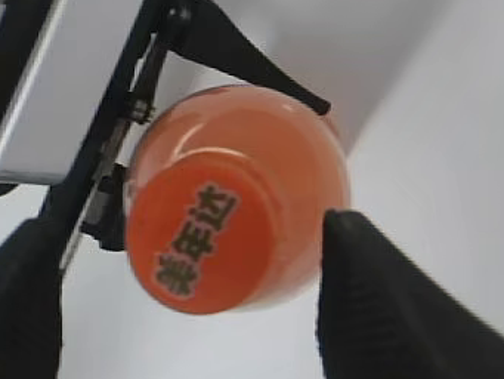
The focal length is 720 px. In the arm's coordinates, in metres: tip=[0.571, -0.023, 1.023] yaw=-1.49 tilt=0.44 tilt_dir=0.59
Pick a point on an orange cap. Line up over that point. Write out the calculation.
Orange cap: at (200, 227)
Spot straight below the gripper: (204, 255)
Error right in the image ≈ -0.001 m
Error up in the image ≈ 0.005 m
Image right, in the arm's axes = (cos(yaw), sin(yaw)) = (cos(-1.49), sin(-1.49)) = (0.081, -0.997)
Image up, in the arm's axes = (-sin(yaw), cos(yaw)) = (0.997, 0.081)
Move = error right × image right + error up × image up = -0.001 × (0.081, -0.997) + 0.005 × (0.997, 0.081) = (0.005, 0.001) m
New position = tip + move = (0.571, -0.023) + (0.005, 0.001) = (0.576, -0.022) m
Length of the move = √(0.005² + 0.001²) = 0.005 m
Lined up to begin with (within 0.02 m)? 0.005 < 0.02, so yes
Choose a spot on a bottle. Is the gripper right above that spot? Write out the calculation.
Bottle: at (235, 179)
Spot straight below the gripper: (204, 255)
Error right in the image ≈ 0.005 m
Error up in the image ≈ 0.014 m
Image right, in the arm's axes = (cos(yaw), sin(yaw)) = (cos(-1.49), sin(-1.49)) = (0.081, -0.997)
Image up, in the arm's axes = (-sin(yaw), cos(yaw)) = (0.997, 0.081)
Move = error right × image right + error up × image up = 0.005 × (0.081, -0.997) + 0.014 × (0.997, 0.081) = (0.014, -0.004) m
New position = tip + move = (0.571, -0.023) + (0.014, -0.004) = (0.585, -0.027) m
Length of the move = √(0.014² + (-0.004)²) = 0.015 m
Lined up (within 0.02 m)? 0.015 < 0.02, so yes
